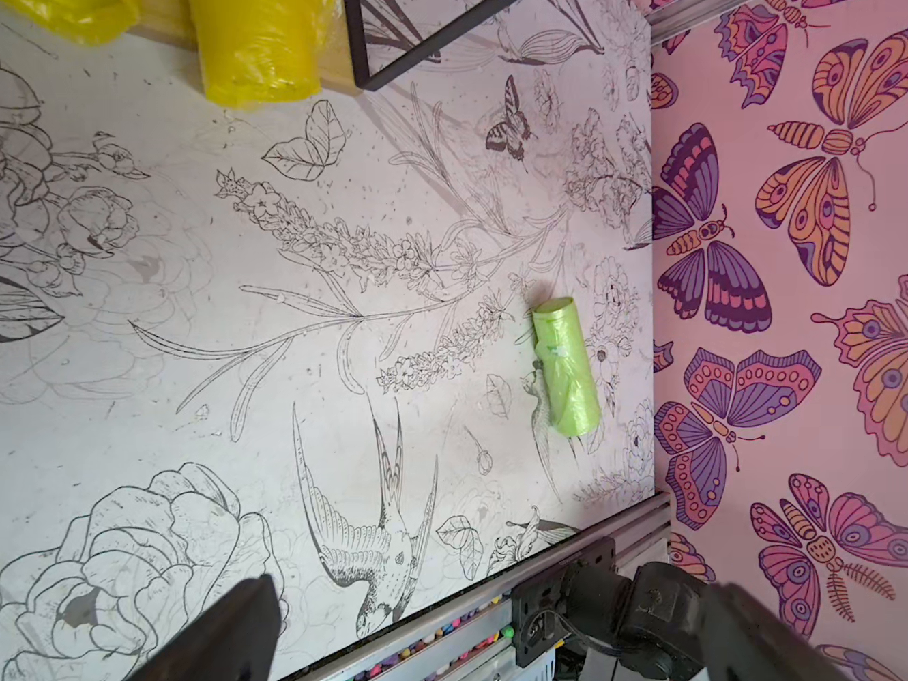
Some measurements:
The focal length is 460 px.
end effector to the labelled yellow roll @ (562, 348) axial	349 mm
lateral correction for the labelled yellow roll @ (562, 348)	right
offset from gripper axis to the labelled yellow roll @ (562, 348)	69 mm to the right, then 121 mm down
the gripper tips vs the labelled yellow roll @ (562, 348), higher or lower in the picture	lower
